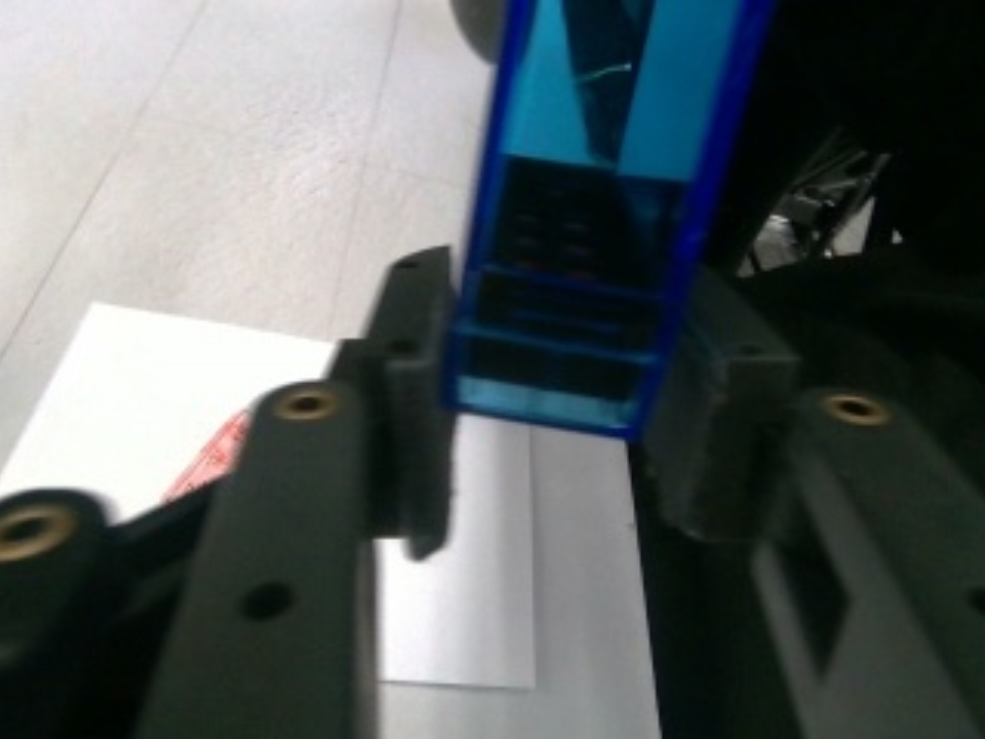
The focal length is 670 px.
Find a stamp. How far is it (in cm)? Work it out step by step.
Location: (601, 198)
Endpoints: (482, 181), (706, 222)
Span in pixels = √((706 - 482)² + (222 - 181)²) = 228 px
Real span ≈ 3.2 cm
Distance = focal length × real span / span in pixels = 670 × 3.2 / 228 = 9.4 cm
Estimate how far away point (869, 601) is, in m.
0.060
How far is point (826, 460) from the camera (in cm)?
7.2
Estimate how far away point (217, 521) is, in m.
0.062
